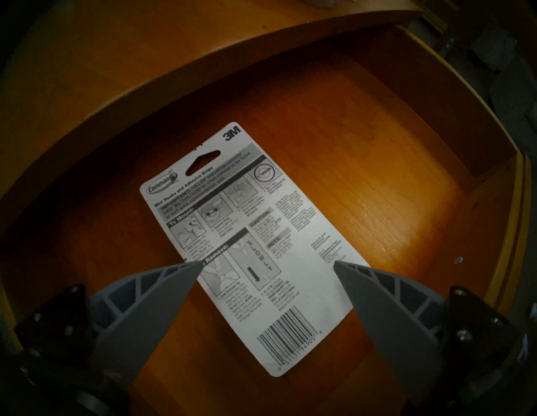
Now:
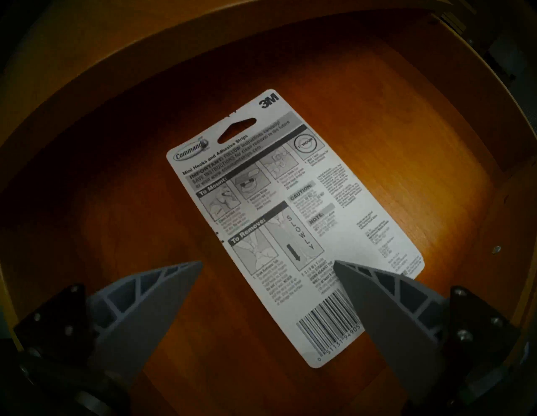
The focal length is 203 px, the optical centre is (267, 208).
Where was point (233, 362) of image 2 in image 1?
[205, 373]
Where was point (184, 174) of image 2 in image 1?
[155, 206]
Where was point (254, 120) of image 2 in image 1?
[219, 152]
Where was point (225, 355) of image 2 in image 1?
[198, 367]
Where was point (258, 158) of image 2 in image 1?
[221, 189]
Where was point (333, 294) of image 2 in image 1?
[290, 310]
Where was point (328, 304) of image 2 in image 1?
[285, 320]
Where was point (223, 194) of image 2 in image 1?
[190, 223]
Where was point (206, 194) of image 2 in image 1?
[175, 224]
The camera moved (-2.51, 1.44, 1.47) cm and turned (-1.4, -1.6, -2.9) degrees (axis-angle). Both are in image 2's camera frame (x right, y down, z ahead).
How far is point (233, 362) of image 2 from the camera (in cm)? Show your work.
Same point in image 1: (205, 373)
Lens distortion: too large to triangulate
Estimated depth ≈ 11.9 cm
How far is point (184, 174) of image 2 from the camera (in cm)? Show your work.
Same point in image 1: (155, 206)
Lens distortion: small
Corrected for the turn = (155, 206) rotated by (1.4, 1.6, 2.9) degrees = (163, 196)
Disparity in y = 196 - 174 = 22 px
Pixels from centre = 196 - 208 = -12 px
Depth = (focal length × move down - pixels from centre × move ahead) / disparity = (203 × 1.44 - (-12) × 1.47) / 22 = (292.32 - (-17.64)) / 22 = 309.96 / 22 = 14.1 cm
